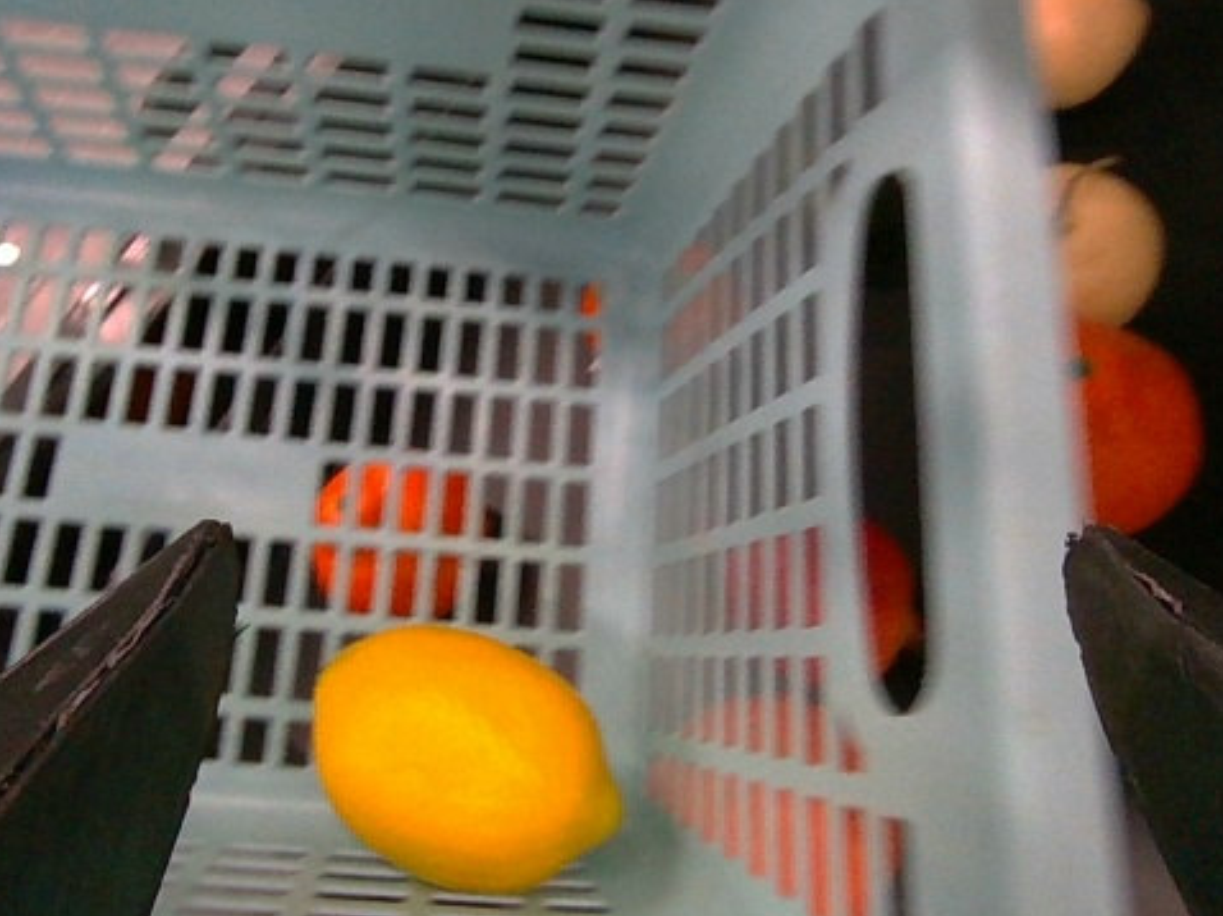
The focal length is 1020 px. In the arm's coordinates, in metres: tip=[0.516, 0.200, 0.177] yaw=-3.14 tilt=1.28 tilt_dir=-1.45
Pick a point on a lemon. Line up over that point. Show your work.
Lemon: pixel (461, 756)
Where the gripper would land: (853, 897)
Gap right in the picture ≈ -0.094 m
Gap up in the picture ≈ 0.043 m
Picture right, in the arm's axes = (cos(yaw), sin(yaw)) = (cos(-3.14), sin(-3.14)) = (-1.000, -0.002)
Picture up, in the arm's axes = (-sin(yaw), cos(yaw)) = (0.002, -1.000)
Move = gap right × picture right + gap up × picture up = -0.094 × (-1.000, -0.002) + 0.043 × (0.002, -1.000) = (0.094, -0.043) m
Target = tip + move = (0.516, 0.200) + (0.094, -0.043) = (0.610, 0.157) m
Distance to move = √(0.094² + (-0.043)²) = 0.103 m
Lined up before moving (within 0.02 m)? 0.103 ≥ 0.02, so no
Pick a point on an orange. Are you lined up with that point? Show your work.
Orange: pixel (1137, 397)
Where the gripper would land: (853, 897)
Gap right in the picture ≈ 0.125 m
Gap up in the picture ≈ 0.202 m
Picture right, in the arm's axes = (cos(yaw), sin(yaw)) = (cos(-3.14), sin(-3.14)) = (-1.000, -0.002)
Picture up, in the arm's axes = (-sin(yaw), cos(yaw)) = (0.002, -1.000)
Move = gap right × picture right + gap up × picture up = 0.125 × (-1.000, -0.002) + 0.202 × (0.002, -1.000) = (-0.125, -0.202) m
Target = tip + move = (0.516, 0.200) + (-0.125, -0.202) = (0.391, -0.002) m
Distance to move = √((-0.125)² + (-0.202)²) = 0.238 m
Lined up (within 0.02 m)? 0.238 ≥ 0.02, so no
